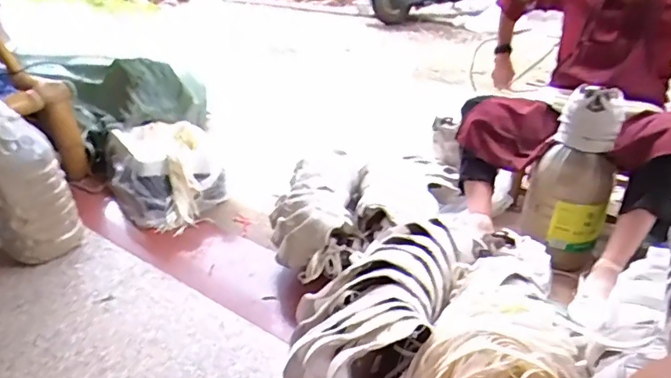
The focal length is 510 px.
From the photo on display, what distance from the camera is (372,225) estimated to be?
3.868ft

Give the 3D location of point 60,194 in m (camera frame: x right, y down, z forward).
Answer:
(-0.708, 0.015, 1.309)

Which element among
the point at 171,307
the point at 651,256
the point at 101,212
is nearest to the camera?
the point at 651,256

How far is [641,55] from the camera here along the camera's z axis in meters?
1.675

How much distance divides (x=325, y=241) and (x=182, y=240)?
512 mm

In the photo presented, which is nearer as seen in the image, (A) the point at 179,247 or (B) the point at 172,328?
(B) the point at 172,328

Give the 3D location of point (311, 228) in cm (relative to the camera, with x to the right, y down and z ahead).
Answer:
(-5.3, 8.8, 112.7)

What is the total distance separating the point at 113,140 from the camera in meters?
1.626

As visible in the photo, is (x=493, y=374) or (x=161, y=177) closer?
(x=493, y=374)

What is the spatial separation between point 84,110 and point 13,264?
61.9 cm

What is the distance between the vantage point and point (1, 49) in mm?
1615

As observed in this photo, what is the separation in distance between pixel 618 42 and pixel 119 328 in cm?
160.4

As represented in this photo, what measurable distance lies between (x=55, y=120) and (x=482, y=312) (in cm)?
149.0

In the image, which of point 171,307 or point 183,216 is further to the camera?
point 183,216

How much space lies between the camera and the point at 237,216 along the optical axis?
1536 millimetres

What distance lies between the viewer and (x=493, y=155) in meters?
1.582

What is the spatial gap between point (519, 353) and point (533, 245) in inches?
26.93

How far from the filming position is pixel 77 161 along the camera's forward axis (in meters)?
1.701

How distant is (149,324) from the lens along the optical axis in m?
1.139

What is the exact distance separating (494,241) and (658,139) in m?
0.477

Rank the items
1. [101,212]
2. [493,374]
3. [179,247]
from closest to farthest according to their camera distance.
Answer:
[493,374] → [179,247] → [101,212]

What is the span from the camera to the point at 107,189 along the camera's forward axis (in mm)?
1714

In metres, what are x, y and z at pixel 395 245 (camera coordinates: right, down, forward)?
(0.110, 0.104, 0.929)
